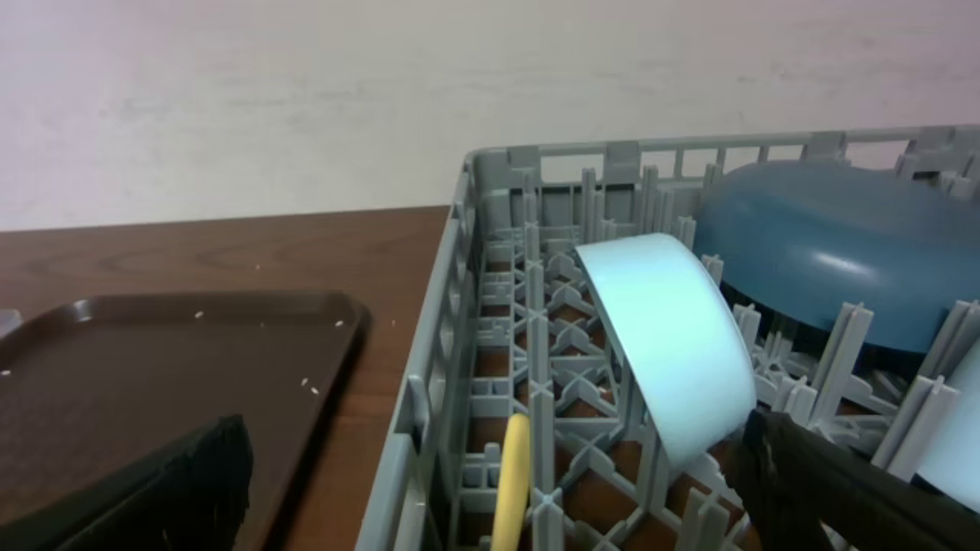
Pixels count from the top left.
Q: Forward distance along the gripper's axis, fingertips to the light blue cup located at x=672, y=345?
(A) 9.6 cm
(B) 4.5 cm
A: A
Q: Give me the side offset to the light blue cup located at x=672, y=345, measured from the fingertips.
(A) 7.4 cm right
(B) 7.4 cm left
A: A
Q: How far in the gripper's pointing direction does the spoon located at x=513, y=475 lie beyond the fingertips?
(A) 1.2 cm
(B) 2.5 cm
(C) 10.9 cm
(D) 5.2 cm
A: C
Q: How far do the fingertips need to slide left or right to match up with the spoon located at x=513, y=475, in centimetres?
A: 1.3 cm right
Q: on the wrist cam picture how far up or down is the spoon located at x=513, y=475 from where the fingers aim
(A) 12.1 cm up
(B) 12.1 cm down
A: B
